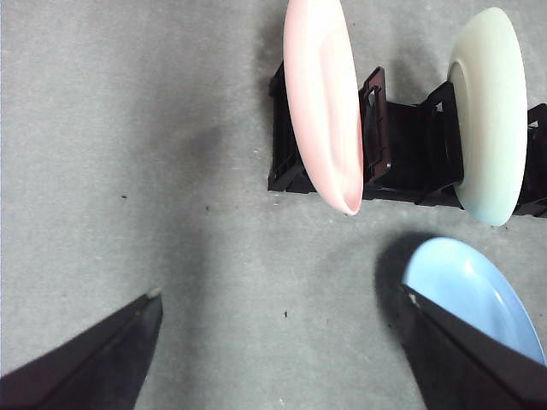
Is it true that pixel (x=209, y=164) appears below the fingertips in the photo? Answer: No.
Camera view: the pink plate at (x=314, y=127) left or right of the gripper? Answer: Right.
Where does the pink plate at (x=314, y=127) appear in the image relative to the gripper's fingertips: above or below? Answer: Above.
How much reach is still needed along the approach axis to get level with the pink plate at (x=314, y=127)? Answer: About 6.2 inches.
